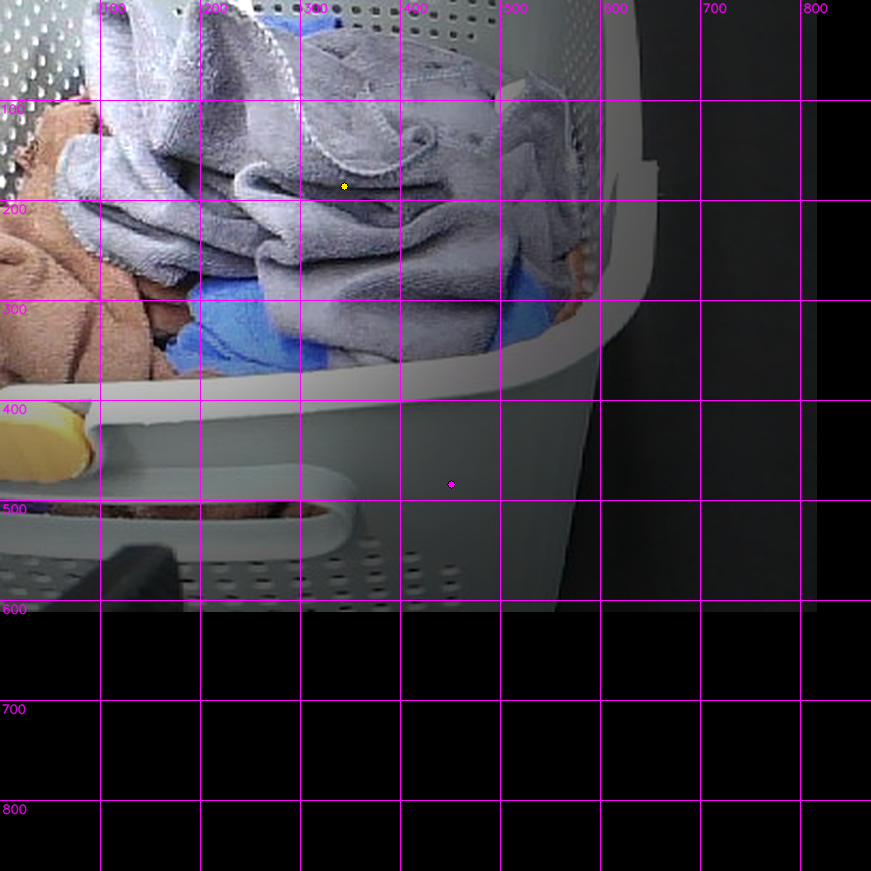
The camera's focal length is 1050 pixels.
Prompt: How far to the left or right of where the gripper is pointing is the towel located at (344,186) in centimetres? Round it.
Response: left by 5

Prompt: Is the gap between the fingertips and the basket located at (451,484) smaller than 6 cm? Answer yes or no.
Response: no

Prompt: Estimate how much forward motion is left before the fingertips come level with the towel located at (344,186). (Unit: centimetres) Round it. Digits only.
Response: 28

